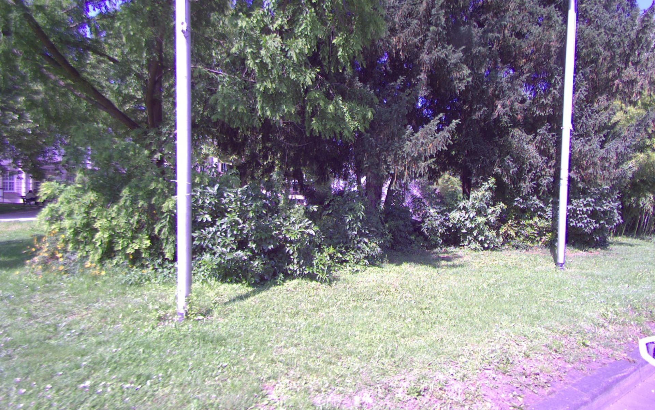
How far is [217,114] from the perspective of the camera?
5373mm

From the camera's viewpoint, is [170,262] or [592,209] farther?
[592,209]

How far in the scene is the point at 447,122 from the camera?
5587 mm

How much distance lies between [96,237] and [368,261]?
4786 millimetres

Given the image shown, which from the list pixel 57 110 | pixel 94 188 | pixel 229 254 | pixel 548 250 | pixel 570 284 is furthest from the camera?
pixel 57 110

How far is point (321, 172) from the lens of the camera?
12.0 m

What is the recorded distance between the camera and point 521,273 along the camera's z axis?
6.34 meters

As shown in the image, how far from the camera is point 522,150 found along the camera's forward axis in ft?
30.5

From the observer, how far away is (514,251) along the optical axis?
9101mm

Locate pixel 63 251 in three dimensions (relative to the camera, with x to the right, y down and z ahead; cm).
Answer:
(-419, 66, 528)

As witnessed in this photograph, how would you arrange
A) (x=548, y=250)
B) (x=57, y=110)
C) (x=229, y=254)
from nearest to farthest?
(x=229, y=254) → (x=548, y=250) → (x=57, y=110)

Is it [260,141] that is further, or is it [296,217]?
[260,141]

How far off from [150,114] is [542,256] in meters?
10.8

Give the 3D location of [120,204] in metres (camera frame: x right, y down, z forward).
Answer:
(-3.04, -0.04, 4.89)

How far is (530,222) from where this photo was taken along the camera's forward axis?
9.99 meters

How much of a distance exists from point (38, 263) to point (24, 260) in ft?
0.89

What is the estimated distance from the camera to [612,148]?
364 inches

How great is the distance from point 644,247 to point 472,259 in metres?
6.87

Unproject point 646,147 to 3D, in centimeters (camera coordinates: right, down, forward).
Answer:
(1407, -255, 1495)

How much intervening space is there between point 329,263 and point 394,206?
5127 millimetres

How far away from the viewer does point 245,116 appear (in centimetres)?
554

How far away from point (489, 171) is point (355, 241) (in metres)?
5.84

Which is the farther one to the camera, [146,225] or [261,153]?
[261,153]
